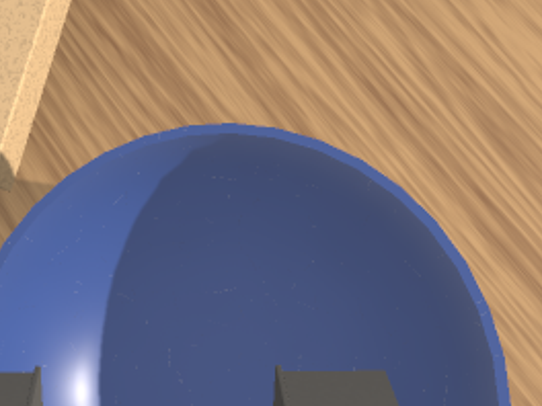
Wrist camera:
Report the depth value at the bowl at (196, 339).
Approx. 29.6 centimetres
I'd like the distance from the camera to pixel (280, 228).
Approx. 28.9 centimetres
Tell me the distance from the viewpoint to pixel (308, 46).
Approx. 31.6 centimetres
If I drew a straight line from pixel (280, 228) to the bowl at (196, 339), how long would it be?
Approx. 4.7 centimetres
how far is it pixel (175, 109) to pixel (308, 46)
Approx. 5.4 centimetres
